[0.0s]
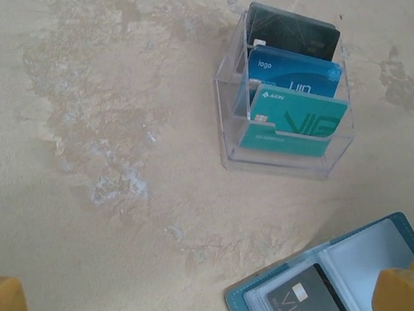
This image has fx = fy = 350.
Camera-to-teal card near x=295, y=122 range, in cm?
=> Maybe 29.6 centimeters.
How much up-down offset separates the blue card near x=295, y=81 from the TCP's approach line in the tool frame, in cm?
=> Go 0.1 centimeters up.
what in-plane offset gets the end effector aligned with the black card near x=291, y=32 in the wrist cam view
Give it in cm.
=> The move is 8.2 centimeters right and 3.9 centimeters up.
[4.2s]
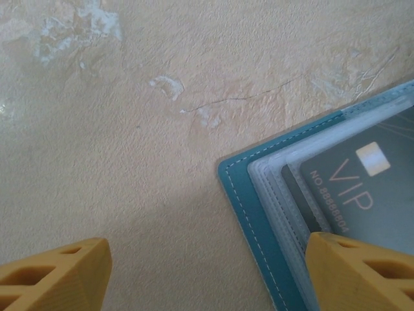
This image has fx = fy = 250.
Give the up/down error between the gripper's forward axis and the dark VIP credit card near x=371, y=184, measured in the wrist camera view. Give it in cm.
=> Move 2.2 centimeters up.
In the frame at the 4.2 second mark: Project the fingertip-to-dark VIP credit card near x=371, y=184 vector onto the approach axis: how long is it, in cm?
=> Around 0.8 centimeters forward.
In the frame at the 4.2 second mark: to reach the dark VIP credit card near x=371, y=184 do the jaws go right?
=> yes
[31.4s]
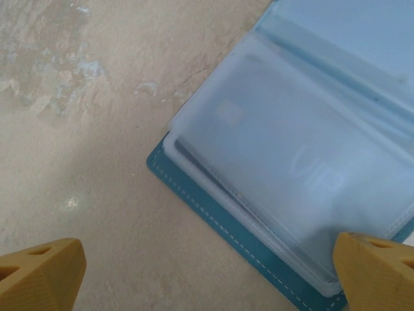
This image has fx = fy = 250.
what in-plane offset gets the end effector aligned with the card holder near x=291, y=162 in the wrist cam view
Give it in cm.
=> Just 3.7 centimeters right and 2.0 centimeters up.
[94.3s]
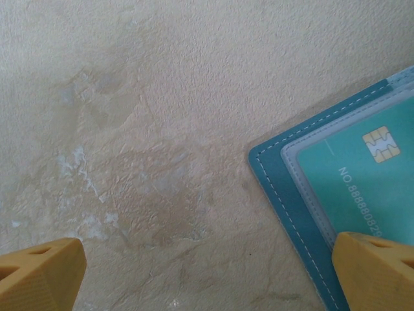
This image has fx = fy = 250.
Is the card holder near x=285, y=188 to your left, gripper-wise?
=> no
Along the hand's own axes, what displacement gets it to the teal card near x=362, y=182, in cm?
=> That's 5.6 centimeters right, 2.3 centimeters up and 0.8 centimeters forward.
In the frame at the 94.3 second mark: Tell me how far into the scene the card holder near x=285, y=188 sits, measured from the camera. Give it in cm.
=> It's about 9.8 centimeters away.
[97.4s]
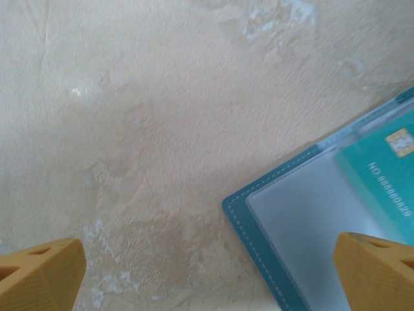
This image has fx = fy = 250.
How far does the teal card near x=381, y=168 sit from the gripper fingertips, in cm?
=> The fingertips are 8.8 centimeters from the teal card near x=381, y=168.
